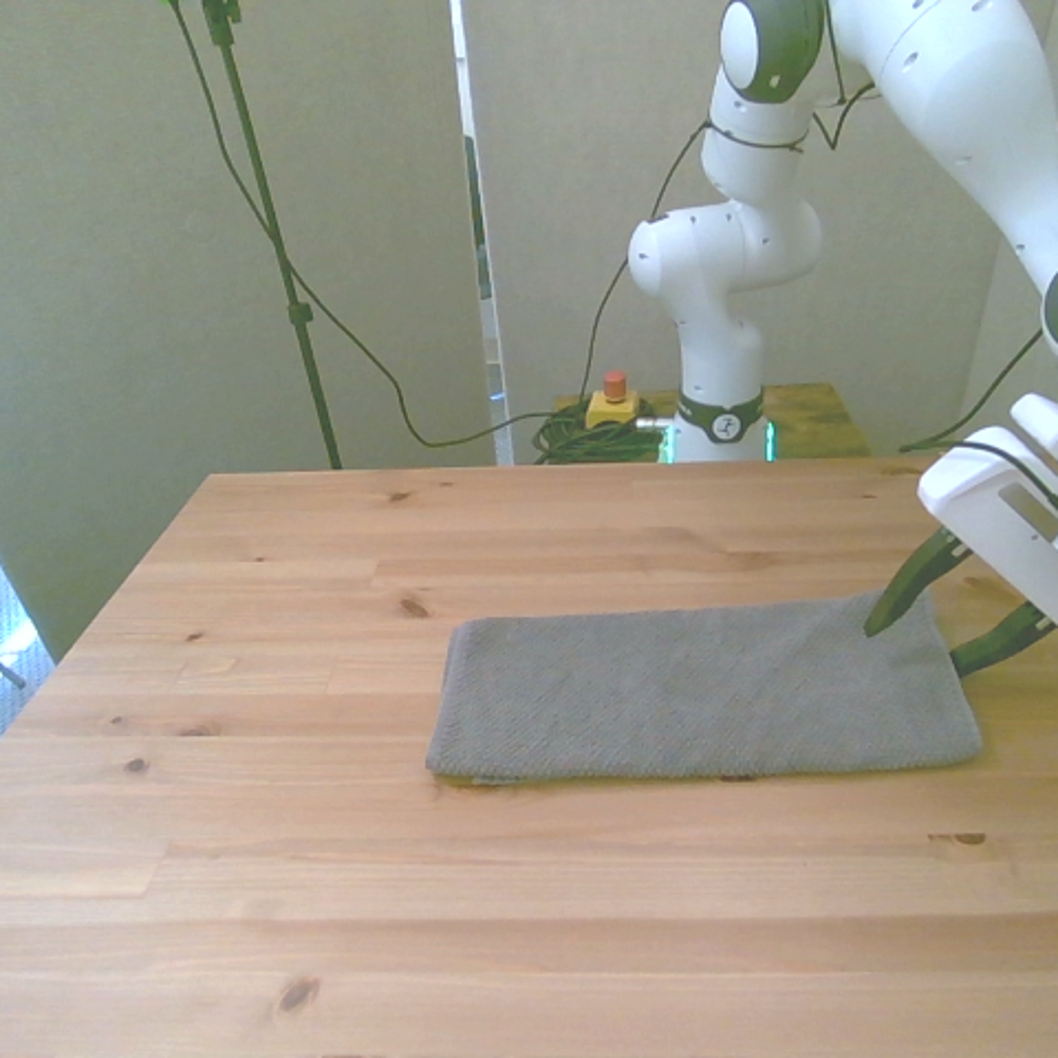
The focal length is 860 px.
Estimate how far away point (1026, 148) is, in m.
0.665
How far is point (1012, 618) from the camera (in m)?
0.651
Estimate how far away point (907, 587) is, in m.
0.623
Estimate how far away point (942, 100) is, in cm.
64.0
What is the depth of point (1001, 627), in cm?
65.5
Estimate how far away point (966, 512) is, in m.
0.585
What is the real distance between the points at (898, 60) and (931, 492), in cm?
34.0
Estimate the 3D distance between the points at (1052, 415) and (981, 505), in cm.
7.2
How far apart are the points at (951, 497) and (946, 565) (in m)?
0.060
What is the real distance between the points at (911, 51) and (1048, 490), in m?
0.346
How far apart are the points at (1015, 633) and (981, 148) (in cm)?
37.1
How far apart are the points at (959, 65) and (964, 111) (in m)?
0.032
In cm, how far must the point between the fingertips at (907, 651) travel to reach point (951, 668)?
4.1
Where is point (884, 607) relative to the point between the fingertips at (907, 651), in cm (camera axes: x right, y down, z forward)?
-2.7, -3.7, -2.9
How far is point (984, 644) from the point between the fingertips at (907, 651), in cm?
5.8
